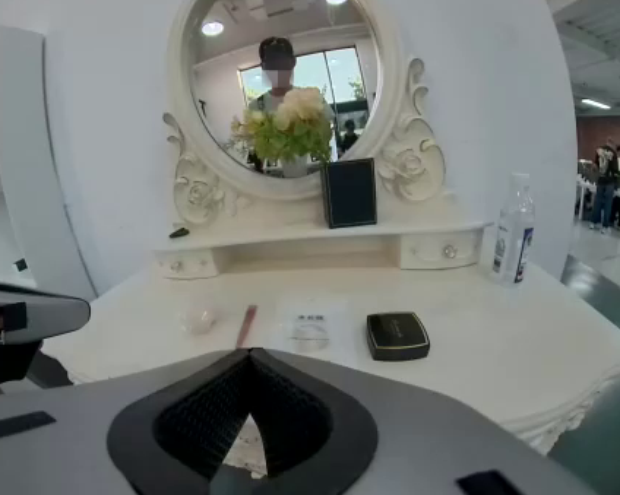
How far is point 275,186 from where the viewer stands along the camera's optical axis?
48.8cm

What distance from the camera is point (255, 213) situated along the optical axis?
20.66 inches

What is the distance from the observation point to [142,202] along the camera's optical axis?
0.560 meters

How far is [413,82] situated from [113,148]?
33.88 inches

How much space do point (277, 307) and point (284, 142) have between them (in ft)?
0.942

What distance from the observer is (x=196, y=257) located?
44.5 cm

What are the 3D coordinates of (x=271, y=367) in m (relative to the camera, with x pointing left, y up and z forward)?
(0.014, -0.050, 0.085)

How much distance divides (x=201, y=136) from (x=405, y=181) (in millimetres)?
483

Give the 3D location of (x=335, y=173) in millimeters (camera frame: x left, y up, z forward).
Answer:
(-47, 128, 379)

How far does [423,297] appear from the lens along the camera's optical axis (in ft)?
1.123

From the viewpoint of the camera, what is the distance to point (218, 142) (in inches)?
18.73

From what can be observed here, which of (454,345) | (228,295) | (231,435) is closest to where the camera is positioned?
(231,435)

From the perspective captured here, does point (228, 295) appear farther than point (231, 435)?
Yes

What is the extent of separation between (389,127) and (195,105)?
0.460 meters

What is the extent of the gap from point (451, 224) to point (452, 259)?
0.067 meters

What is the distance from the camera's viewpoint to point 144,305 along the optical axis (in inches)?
14.16

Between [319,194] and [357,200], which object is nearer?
[357,200]

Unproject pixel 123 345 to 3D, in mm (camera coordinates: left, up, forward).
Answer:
(283, -161, 253)

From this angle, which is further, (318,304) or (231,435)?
(318,304)

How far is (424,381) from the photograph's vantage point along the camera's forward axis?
208mm

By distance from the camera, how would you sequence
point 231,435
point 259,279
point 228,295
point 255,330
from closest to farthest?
point 231,435 → point 255,330 → point 228,295 → point 259,279

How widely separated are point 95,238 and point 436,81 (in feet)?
3.942

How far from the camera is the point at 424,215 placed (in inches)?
17.96
